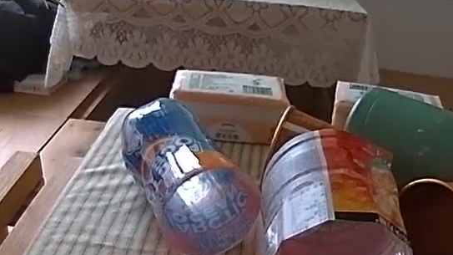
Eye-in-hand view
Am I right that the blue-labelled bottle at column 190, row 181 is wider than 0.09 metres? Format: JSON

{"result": false}

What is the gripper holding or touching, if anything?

No gripper can be seen

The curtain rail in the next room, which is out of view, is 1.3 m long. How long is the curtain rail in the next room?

1.3 m

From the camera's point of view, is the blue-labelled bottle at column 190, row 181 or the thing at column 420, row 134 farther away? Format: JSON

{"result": "thing at column 420, row 134"}

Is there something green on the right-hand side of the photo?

Yes, a green rounded object is on the right.

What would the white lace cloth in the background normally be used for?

Covering and decorating furniture

